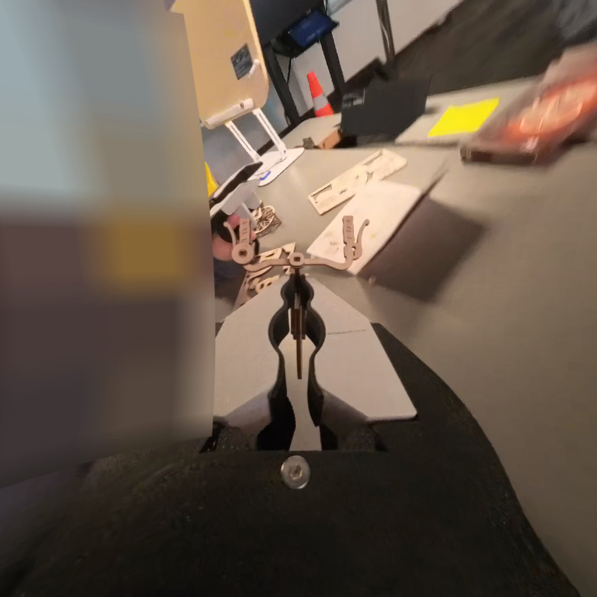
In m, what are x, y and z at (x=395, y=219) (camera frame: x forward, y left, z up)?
(0.340, -0.132, 0.107)

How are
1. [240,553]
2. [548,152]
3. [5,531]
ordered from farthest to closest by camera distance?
1. [548,152]
2. [5,531]
3. [240,553]

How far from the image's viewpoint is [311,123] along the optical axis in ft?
2.720

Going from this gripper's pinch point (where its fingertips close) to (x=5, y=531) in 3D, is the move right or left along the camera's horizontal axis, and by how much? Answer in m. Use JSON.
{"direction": "left", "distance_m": 0.246}

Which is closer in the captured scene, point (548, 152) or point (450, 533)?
point (450, 533)

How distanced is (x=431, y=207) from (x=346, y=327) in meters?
0.314

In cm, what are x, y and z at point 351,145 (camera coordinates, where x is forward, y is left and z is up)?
(68.8, -14.6, 42.1)

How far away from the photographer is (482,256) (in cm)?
25.5

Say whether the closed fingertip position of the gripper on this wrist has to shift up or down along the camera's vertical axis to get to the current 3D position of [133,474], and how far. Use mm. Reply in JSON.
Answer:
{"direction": "down", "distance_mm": 51}

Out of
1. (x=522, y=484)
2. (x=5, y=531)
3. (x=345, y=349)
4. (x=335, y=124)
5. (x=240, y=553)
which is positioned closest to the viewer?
(x=240, y=553)

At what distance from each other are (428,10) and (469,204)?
481.4cm

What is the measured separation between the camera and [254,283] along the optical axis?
16.00 inches

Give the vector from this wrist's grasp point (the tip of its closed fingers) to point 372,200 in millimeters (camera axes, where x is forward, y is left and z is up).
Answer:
(223, -111, 134)

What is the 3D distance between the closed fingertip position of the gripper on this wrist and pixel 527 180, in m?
0.318

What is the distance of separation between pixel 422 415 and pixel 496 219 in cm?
30.4

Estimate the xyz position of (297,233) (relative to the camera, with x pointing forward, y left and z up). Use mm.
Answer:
(448, 3, 117)

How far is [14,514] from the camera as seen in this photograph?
0.716ft

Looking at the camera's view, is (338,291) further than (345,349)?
Yes

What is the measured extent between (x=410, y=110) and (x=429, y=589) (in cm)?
67.6

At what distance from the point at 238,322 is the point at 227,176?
3.167 metres

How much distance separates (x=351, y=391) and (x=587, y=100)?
1.535 ft

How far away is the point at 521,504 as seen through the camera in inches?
5.80

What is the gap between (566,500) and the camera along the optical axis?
0.141 m

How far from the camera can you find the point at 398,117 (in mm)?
542

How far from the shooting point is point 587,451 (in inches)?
5.84

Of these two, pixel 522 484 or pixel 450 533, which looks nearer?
pixel 450 533

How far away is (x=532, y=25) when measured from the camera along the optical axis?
207.2 centimetres
